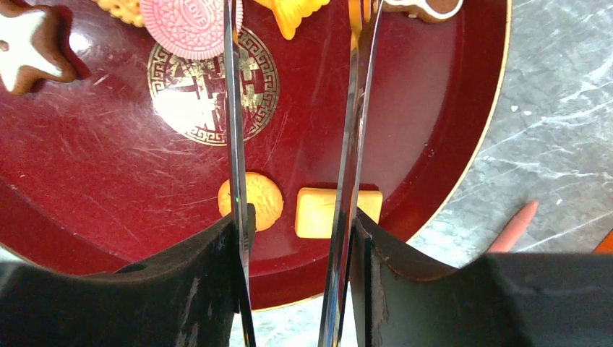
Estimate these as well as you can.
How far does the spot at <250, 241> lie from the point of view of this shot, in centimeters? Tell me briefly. Close to 13.6 centimeters.
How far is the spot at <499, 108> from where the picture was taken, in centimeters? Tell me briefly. That's 19.8 centimeters.
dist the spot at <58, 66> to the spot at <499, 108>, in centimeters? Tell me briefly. ~24.8 centimeters
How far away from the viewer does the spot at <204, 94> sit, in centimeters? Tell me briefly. 17.3 centimeters or so.
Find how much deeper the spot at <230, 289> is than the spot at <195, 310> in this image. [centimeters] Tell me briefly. Just about 3.3 centimeters.
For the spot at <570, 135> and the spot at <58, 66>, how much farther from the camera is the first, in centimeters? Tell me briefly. 5.9 centimeters behind.
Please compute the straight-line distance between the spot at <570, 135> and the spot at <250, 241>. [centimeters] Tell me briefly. The distance is about 22.4 centimeters.
